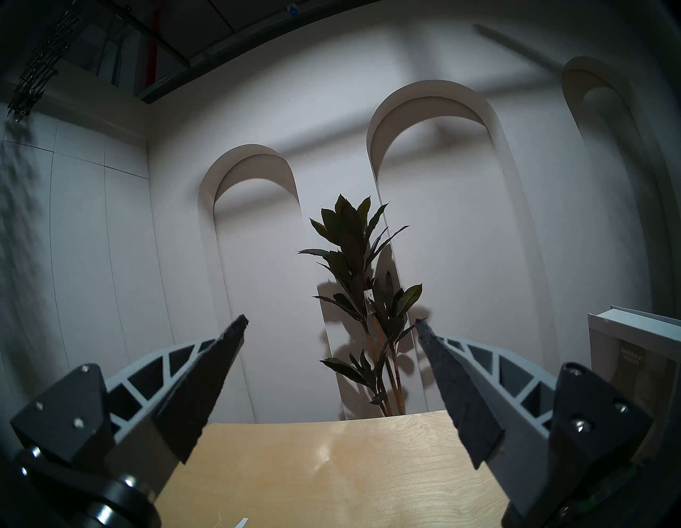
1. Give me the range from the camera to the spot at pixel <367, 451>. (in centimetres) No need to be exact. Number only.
52
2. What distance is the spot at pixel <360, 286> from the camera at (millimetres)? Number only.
1286
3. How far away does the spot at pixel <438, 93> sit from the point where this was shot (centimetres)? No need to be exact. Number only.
156
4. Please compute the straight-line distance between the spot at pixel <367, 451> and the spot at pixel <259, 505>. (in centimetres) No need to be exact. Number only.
24
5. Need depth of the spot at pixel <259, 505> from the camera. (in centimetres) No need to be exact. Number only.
40
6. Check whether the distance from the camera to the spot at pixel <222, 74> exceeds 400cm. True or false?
false
